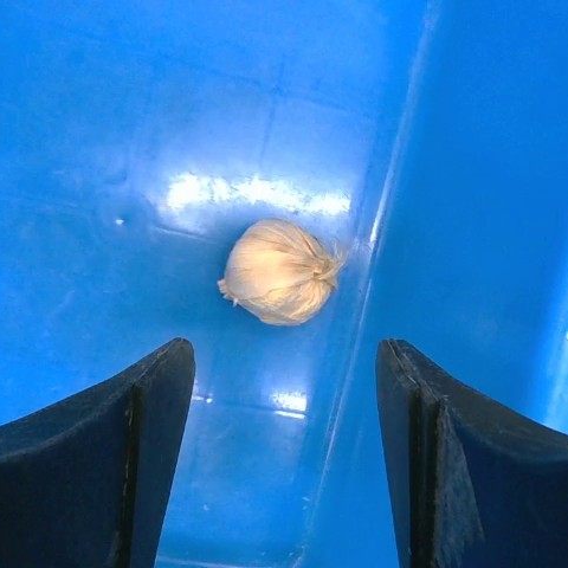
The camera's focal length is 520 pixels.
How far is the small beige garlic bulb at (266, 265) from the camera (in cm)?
21.4
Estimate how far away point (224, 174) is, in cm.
23.7
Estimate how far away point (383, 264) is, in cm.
24.8
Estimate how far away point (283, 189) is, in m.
0.24
